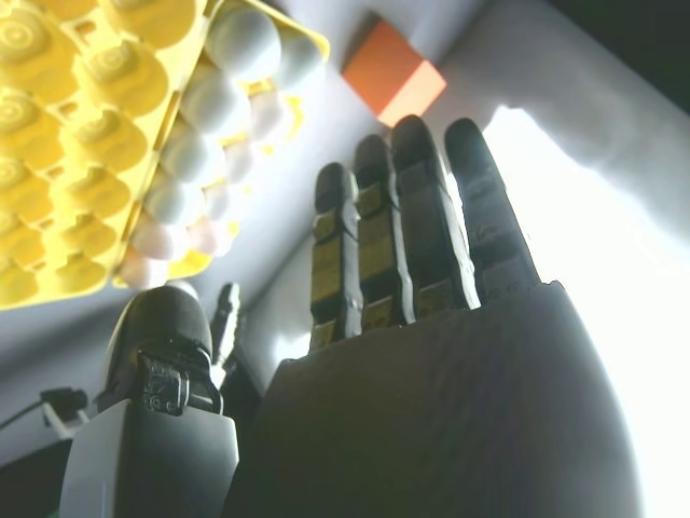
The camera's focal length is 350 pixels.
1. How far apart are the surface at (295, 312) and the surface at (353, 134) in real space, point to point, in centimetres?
34.7
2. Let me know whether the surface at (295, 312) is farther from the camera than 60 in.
No.
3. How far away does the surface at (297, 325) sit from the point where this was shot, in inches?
25.7
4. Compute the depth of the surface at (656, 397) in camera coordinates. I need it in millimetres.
397
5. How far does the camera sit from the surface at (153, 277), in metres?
0.267
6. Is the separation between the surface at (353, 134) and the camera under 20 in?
Yes.
